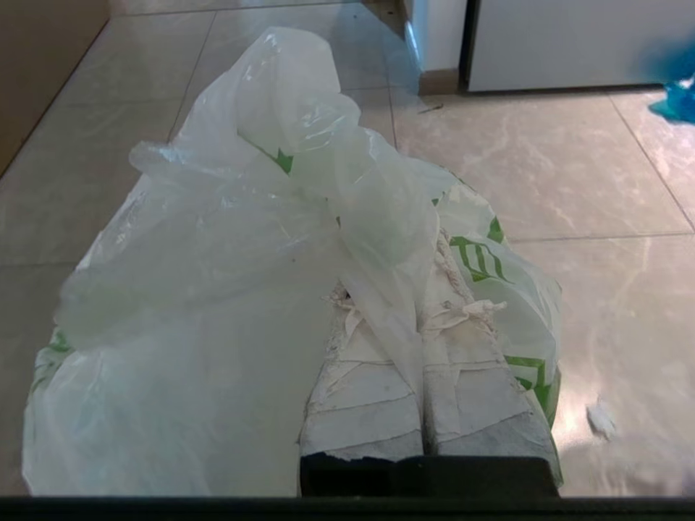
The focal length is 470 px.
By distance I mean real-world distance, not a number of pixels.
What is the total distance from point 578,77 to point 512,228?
22.82 inches

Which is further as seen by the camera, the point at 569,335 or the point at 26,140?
the point at 26,140

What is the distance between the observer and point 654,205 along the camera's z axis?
1.010m

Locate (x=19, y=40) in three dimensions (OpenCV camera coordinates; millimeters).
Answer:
(-897, -602, 1288)

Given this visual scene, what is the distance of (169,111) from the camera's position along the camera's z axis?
4.441 feet

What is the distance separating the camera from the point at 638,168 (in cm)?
108.7

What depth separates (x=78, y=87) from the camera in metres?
1.470

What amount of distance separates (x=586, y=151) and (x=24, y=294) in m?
1.304

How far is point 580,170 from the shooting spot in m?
1.095

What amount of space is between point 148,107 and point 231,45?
0.400 metres

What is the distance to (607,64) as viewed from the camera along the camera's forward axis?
4.022 feet

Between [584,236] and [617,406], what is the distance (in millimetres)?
370

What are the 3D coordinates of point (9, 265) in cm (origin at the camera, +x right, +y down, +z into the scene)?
(-72.6, 1.0, 101.0)

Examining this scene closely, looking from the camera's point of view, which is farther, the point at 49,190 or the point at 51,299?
the point at 49,190

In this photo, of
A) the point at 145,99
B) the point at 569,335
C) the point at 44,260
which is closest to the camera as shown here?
the point at 569,335

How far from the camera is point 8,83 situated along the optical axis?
4.069ft

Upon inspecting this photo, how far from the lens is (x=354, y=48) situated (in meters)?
1.535
